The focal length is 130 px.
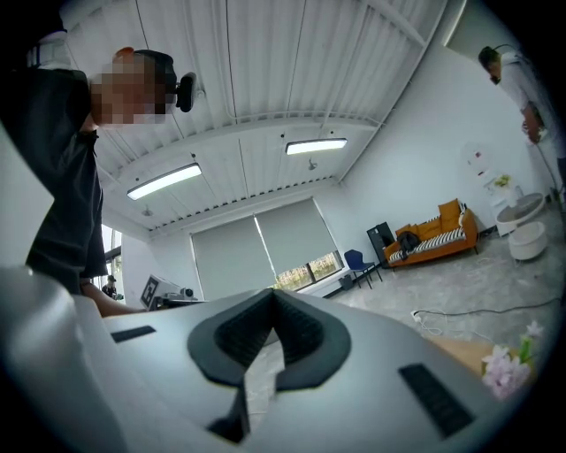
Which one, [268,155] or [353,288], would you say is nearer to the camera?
[268,155]

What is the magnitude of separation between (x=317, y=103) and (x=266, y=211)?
263.3 cm

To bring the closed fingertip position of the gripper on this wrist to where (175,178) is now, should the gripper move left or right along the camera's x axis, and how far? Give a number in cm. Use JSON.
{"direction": "left", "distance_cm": 138.2}

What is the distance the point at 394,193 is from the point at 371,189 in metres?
0.633

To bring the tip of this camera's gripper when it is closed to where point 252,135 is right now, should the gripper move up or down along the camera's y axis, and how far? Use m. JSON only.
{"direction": "up", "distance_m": 1.293}

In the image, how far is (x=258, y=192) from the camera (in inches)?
130.36

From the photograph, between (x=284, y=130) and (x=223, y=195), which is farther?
(x=223, y=195)

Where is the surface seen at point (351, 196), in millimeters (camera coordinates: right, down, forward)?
(2160, -869, 3676)

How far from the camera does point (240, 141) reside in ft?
5.915

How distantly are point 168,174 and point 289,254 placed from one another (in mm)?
2883

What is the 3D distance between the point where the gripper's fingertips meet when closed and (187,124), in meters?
2.064

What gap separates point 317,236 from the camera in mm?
3487

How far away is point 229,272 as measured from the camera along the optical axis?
9.776 feet

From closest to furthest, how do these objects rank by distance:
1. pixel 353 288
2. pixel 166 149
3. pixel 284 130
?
pixel 166 149 < pixel 284 130 < pixel 353 288

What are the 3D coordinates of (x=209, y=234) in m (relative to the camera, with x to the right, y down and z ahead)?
(-1.790, 0.229, 3.209)

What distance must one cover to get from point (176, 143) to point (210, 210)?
1.960 m

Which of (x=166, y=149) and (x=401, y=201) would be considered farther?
(x=401, y=201)

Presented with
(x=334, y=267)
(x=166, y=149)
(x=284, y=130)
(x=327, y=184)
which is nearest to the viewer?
(x=166, y=149)

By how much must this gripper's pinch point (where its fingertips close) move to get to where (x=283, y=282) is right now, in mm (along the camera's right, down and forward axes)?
(110, 1309, 2969)

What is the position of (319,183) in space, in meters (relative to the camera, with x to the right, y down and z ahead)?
(1.191, -1.246, 3.755)

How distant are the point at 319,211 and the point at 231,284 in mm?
3011

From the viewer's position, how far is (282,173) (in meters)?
2.970

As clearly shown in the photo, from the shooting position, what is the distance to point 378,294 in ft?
5.898

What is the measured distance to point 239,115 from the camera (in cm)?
141.7

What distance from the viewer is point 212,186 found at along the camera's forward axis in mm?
2462

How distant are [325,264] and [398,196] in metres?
2.360

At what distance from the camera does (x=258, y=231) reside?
11.108 feet
